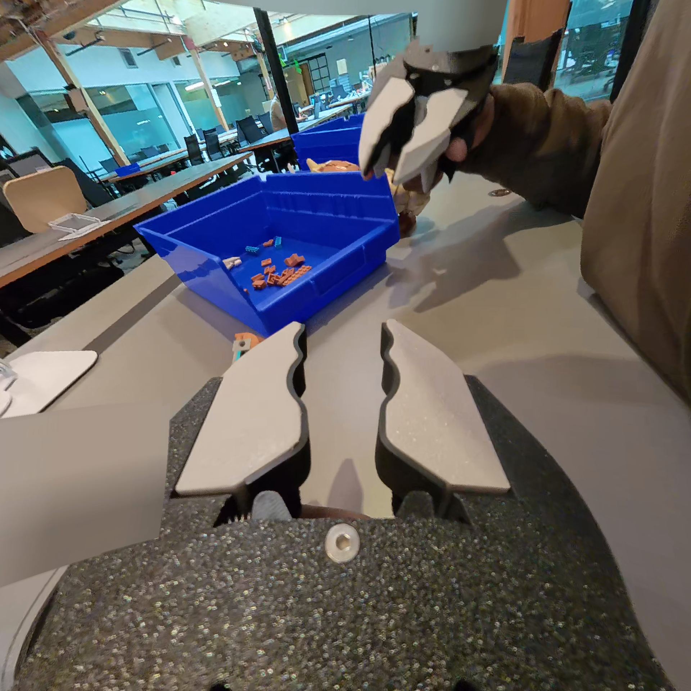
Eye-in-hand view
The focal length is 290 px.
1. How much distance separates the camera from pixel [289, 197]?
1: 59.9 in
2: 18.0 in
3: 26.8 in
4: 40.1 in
2
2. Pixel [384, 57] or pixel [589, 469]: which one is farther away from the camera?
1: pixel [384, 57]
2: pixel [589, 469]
1
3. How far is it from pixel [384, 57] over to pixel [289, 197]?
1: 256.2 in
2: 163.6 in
1
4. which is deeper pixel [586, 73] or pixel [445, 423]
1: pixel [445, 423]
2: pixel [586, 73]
2
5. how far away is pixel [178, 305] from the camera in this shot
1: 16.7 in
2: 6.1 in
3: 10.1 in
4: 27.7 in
1
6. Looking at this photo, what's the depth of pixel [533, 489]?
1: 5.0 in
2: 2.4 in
2
